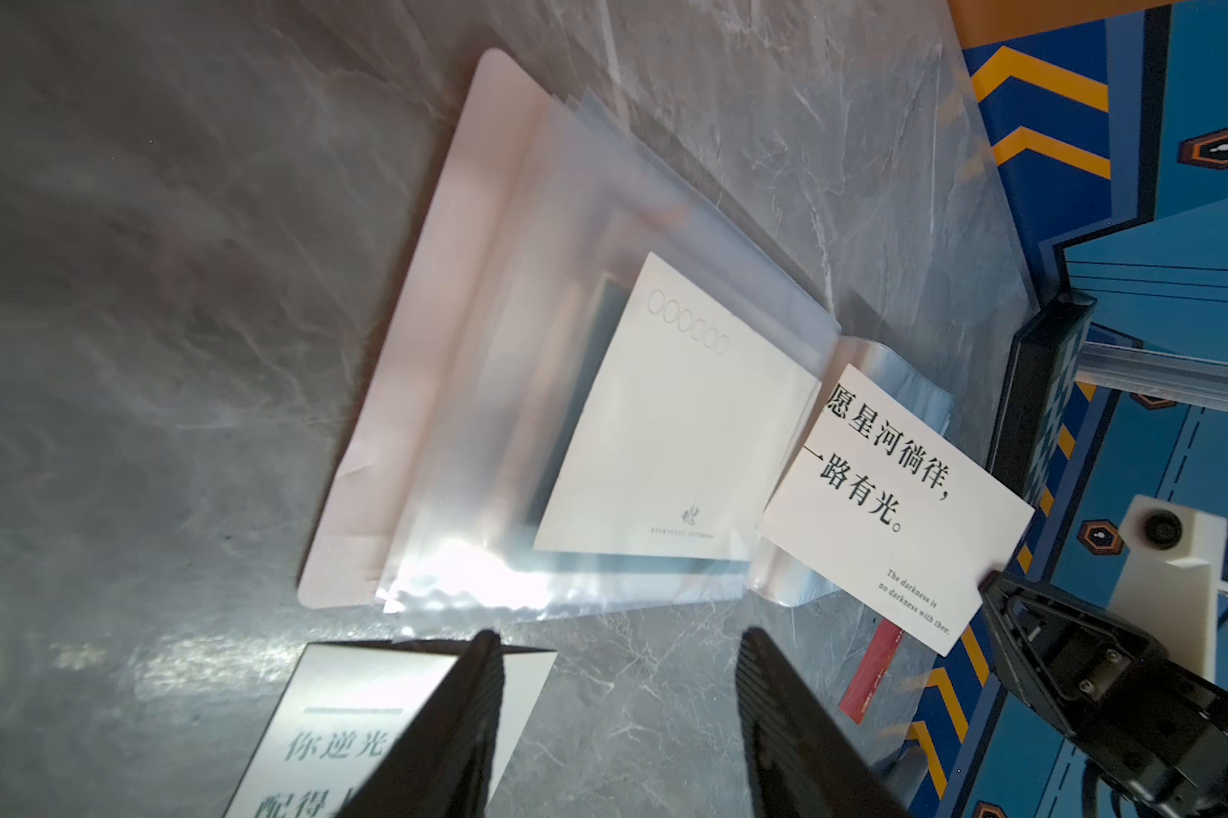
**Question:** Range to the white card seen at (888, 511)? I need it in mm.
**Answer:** 255 mm

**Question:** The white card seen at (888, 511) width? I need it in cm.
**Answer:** 9.2 cm

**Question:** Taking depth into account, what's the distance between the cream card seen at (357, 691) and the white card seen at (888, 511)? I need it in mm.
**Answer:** 249 mm

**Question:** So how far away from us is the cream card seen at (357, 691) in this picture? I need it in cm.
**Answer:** 14.1 cm

